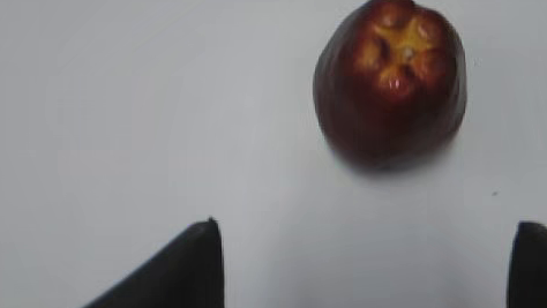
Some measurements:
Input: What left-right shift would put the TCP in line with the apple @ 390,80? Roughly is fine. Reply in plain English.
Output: The lateral offset of the apple @ 390,80 from the gripper fingertips is 1cm right.
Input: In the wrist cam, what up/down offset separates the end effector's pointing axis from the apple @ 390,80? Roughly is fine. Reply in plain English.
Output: In the gripper's own frame, the apple @ 390,80's up/down displacement from the approach line is 1cm up.
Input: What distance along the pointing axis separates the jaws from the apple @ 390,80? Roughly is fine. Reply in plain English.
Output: The axial distance from the jaws to the apple @ 390,80 is 11cm.
